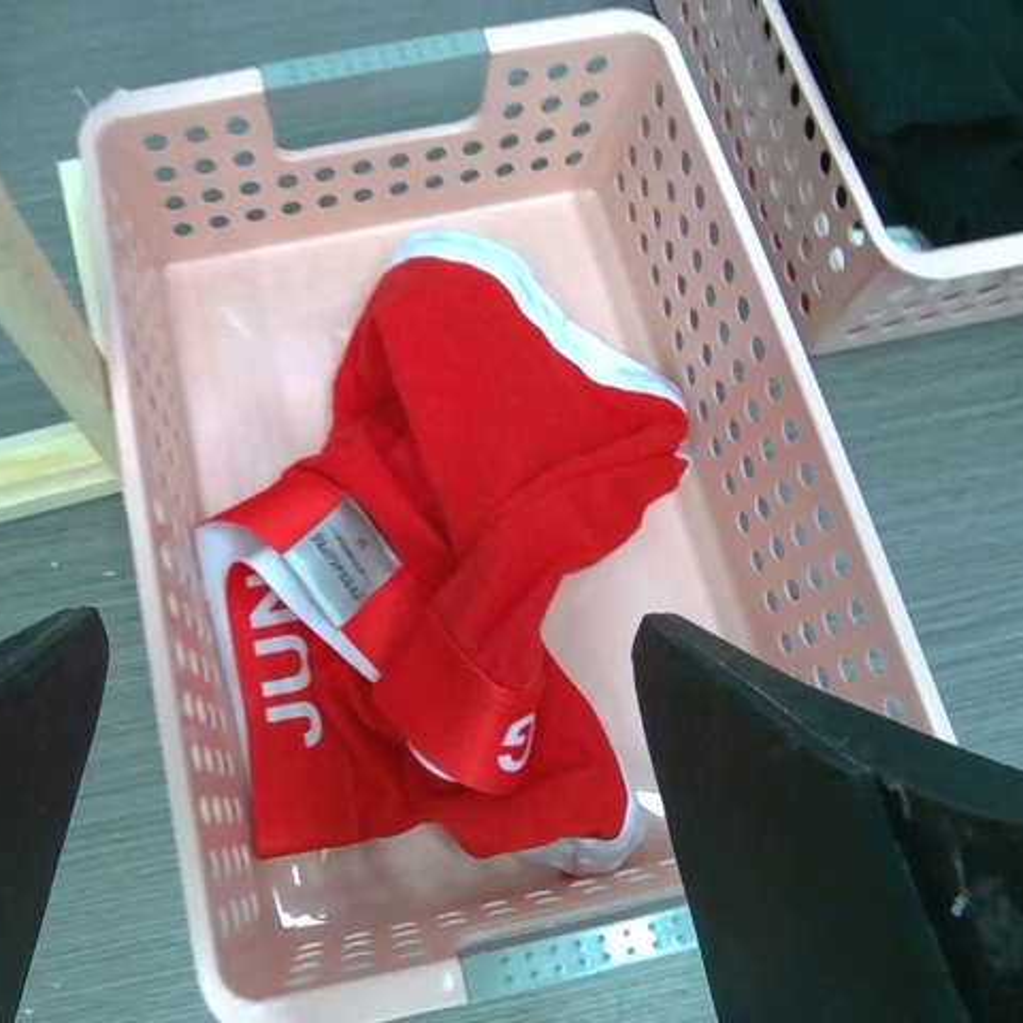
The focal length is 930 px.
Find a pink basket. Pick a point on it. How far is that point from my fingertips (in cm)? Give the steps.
Where the fingertips would meet: at (362, 635), depth ≈ 14.9 cm
Pink basket: at (250, 229), depth ≈ 37.6 cm
Ahead = object depth - fingertip depth = 37.6 - 14.9 = 22.7 cm
Right of the fingertips ≈ -5.0 cm
Down from the fingertips ≈ -13.8 cm
Distance = sqrt(ahead^2 + right^2 + down^2) = sqrt(22.7^2 + (-5.0)^2 + (-13.8)^2) = 27.0 cm
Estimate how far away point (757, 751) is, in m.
0.10
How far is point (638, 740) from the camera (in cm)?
32.6
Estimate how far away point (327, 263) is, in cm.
38.6
